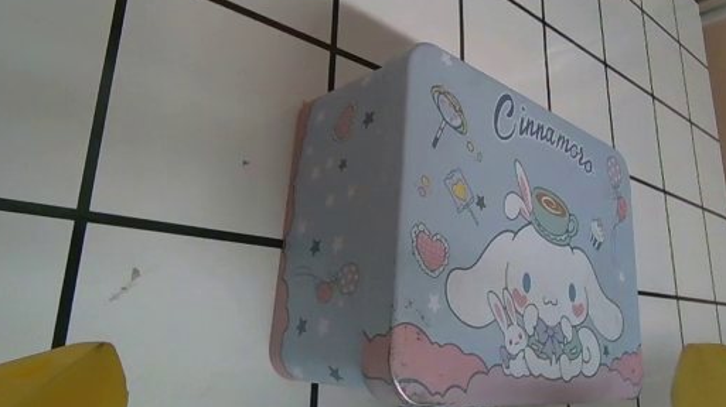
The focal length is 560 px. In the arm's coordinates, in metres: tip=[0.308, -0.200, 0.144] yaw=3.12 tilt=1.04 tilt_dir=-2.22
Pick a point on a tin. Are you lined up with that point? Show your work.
Tin: pixel (463, 232)
Going straight down, the gripper lands at: (114, 355)
Offset right in the image ≈ 0.090 m
Offset up in the image ≈ 0.043 m
Image right, in the arm's axes = (cos(yaw), sin(yaw)) = (cos(3.12), sin(3.12)) = (-1.000, 0.022)
Image up, in the arm's axes = (-sin(yaw), cos(yaw)) = (-0.022, -1.000)
Move = offset right · image right + offset up · image up = 0.090 · (-1.000, 0.022) + 0.043 · (-0.022, -1.000) = (-0.091, -0.041) m
Goal = tip + move = (0.308, -0.200) + (-0.091, -0.041) = (0.217, -0.241) m
Length of the move = √((-0.091)² + (-0.041)²) = 0.100 m
Lined up (within 0.02 m)? 0.100 ≥ 0.02, so no
